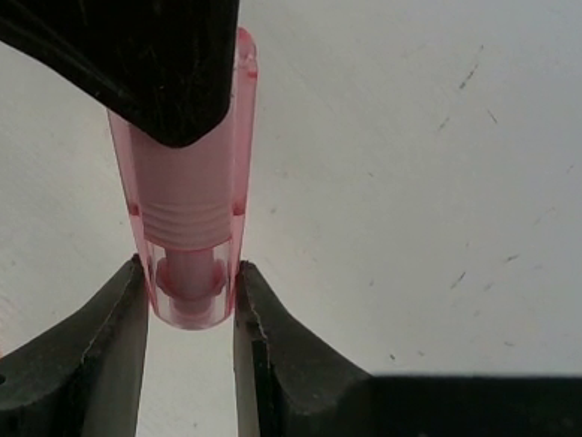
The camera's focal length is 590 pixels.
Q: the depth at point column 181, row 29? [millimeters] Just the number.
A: 80
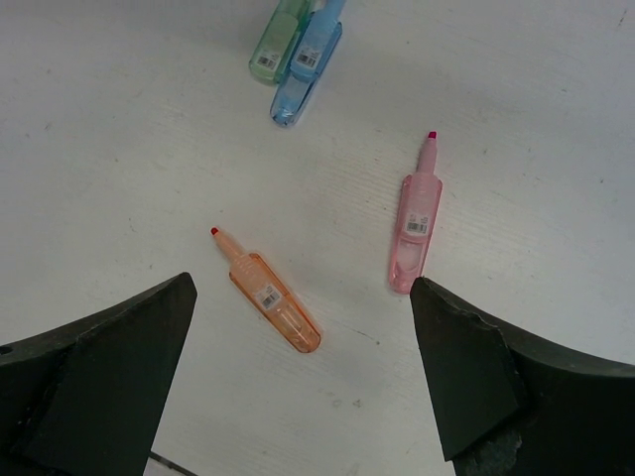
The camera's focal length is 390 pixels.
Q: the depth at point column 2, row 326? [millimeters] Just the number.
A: 320
